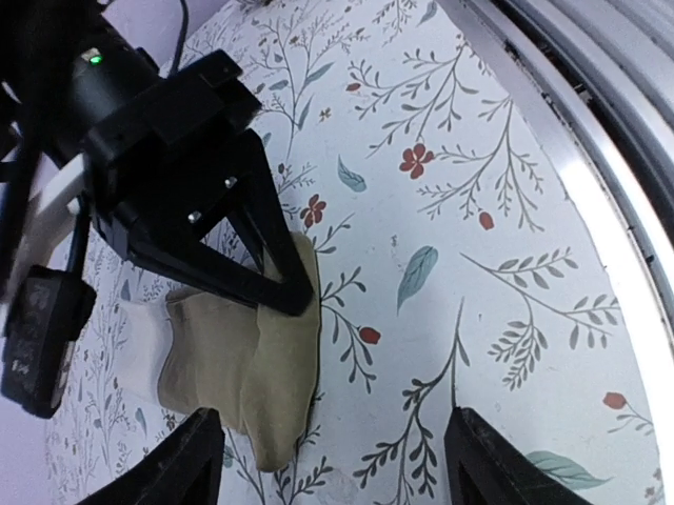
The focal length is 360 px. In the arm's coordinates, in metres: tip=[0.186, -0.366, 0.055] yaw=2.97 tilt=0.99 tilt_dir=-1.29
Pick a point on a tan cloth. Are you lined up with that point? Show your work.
Tan cloth: at (256, 358)
Spot straight below the gripper: (404, 416)
Offset right in the image ≈ -0.060 m
Offset up in the image ≈ 0.025 m
Image right, in the arm's axes = (cos(yaw), sin(yaw)) = (cos(2.97), sin(2.97)) = (-0.985, 0.171)
Image up, in the arm's axes = (-sin(yaw), cos(yaw)) = (-0.171, -0.985)
Move = offset right × image right + offset up × image up = -0.060 × (-0.985, 0.171) + 0.025 × (-0.171, -0.985) = (0.055, -0.035) m
New position = tip + move = (0.186, -0.366) + (0.055, -0.035) = (0.241, -0.401) m
Distance to move = √(0.055² + (-0.035)²) = 0.065 m
Lined up (within 0.02 m)? 0.065 ≥ 0.02, so no
